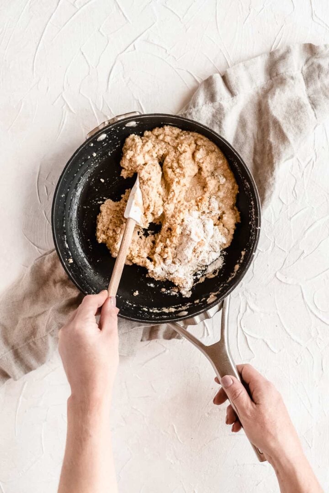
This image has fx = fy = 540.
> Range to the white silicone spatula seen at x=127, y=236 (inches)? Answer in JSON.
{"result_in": 26.0}
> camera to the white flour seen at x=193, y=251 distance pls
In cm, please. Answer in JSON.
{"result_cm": 68.4}
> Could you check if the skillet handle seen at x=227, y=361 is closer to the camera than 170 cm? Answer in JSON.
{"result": true}
